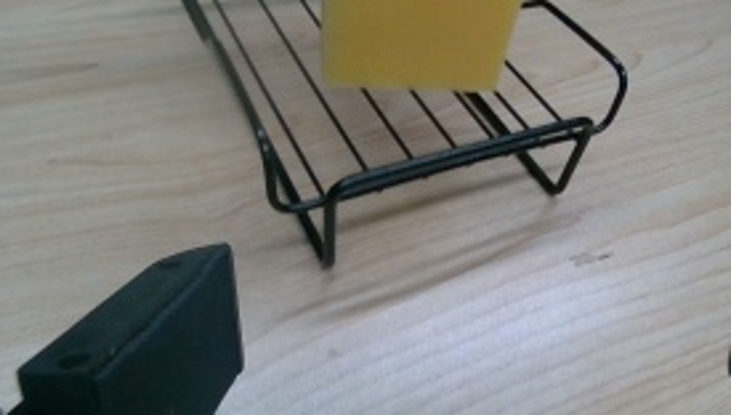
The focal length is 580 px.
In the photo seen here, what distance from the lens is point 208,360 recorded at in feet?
0.286

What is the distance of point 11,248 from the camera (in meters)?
0.206

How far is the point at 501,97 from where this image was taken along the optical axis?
289mm

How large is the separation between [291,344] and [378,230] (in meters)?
0.058

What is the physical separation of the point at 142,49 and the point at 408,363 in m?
0.197

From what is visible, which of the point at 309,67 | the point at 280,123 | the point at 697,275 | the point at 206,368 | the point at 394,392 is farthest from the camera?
the point at 309,67

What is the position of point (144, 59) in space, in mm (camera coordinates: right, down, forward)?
(-100, -67, 281)

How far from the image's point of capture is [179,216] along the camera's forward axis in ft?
0.727

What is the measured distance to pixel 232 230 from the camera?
0.219m

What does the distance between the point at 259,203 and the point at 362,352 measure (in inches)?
2.94

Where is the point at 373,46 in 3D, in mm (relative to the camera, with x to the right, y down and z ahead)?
(4, -58, 213)

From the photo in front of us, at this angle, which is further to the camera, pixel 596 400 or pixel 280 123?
pixel 280 123

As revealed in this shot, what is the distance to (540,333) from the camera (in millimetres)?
200

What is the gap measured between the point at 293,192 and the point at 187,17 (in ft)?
0.441

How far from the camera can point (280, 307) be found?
199 mm

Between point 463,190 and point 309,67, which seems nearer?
point 463,190

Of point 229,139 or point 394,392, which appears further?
point 229,139

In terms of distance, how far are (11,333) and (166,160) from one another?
8.4cm

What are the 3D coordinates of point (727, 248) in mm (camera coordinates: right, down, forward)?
(158, 18, 235)

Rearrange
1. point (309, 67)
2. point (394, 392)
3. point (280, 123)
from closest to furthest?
point (394, 392), point (280, 123), point (309, 67)

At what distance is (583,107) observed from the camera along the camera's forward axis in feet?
0.957

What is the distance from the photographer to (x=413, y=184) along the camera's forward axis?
24.4 centimetres
